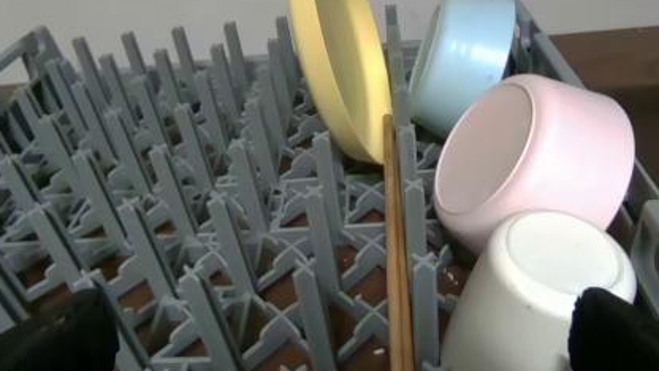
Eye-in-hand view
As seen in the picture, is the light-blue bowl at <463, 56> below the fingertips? no
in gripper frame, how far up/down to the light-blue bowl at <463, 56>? 0.029 m down
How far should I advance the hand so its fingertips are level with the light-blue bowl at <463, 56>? around 0.255 m
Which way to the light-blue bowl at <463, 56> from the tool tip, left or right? right
